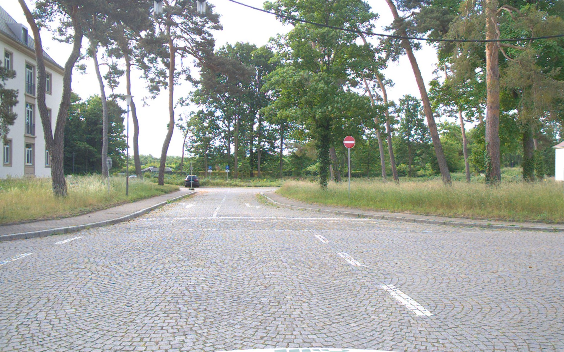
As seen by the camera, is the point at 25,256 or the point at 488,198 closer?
the point at 25,256

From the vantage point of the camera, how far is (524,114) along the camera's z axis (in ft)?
60.4

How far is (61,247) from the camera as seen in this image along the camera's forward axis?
9.92 metres

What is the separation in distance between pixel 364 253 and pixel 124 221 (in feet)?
34.1

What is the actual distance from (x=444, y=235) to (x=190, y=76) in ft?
115

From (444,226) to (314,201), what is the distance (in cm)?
1064

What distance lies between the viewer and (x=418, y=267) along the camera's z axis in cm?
797

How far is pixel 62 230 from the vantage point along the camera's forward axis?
13482 millimetres

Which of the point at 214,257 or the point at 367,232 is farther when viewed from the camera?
the point at 367,232

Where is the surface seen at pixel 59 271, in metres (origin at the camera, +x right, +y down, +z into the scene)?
(-3.61, 1.48, 7.53)

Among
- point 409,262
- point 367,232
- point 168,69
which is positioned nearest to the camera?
point 409,262

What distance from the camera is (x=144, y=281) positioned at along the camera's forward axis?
266 inches

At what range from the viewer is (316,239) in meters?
11.4

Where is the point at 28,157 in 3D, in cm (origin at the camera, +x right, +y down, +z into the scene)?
(-2376, -139, 4368)

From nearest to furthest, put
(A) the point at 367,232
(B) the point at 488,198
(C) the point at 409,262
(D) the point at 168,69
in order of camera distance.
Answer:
(C) the point at 409,262 < (A) the point at 367,232 < (B) the point at 488,198 < (D) the point at 168,69

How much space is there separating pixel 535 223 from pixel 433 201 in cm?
424

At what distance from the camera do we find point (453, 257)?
908 cm

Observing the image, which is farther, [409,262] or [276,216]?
[276,216]

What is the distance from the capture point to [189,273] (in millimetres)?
7298

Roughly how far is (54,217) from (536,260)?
1416cm

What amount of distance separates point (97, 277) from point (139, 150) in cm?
4359

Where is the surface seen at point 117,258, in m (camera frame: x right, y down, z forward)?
(-2.99, 1.44, 8.36)

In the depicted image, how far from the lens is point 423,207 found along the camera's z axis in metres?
19.4
